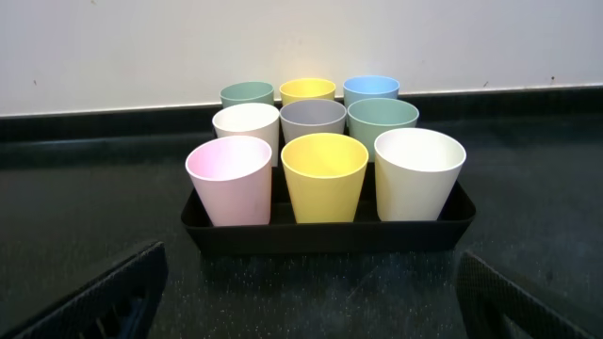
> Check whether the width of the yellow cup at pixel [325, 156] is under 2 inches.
No
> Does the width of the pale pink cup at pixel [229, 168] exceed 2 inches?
Yes
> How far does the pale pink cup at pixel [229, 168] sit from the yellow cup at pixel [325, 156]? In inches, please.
About 3.8 inches
